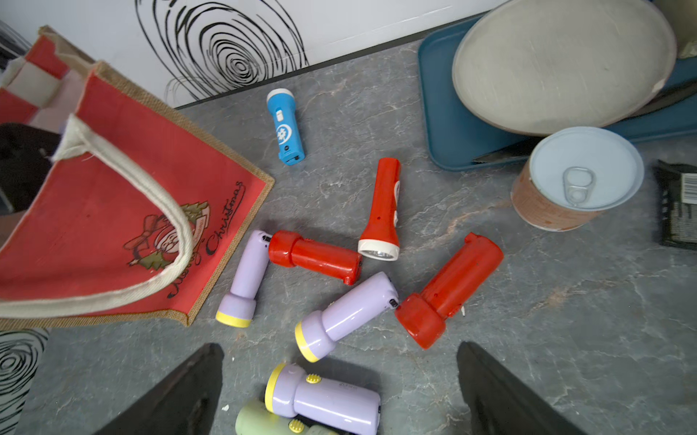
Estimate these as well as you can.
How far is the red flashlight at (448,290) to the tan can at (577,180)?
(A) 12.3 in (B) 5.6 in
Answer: B
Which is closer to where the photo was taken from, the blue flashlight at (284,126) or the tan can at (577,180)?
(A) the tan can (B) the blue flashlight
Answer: A
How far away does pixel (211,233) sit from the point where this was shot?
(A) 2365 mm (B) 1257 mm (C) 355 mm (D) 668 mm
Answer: C
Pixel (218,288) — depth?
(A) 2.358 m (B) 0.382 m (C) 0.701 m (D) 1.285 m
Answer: B
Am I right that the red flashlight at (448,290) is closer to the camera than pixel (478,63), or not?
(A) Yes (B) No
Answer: A
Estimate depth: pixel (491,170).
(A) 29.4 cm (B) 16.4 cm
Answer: A
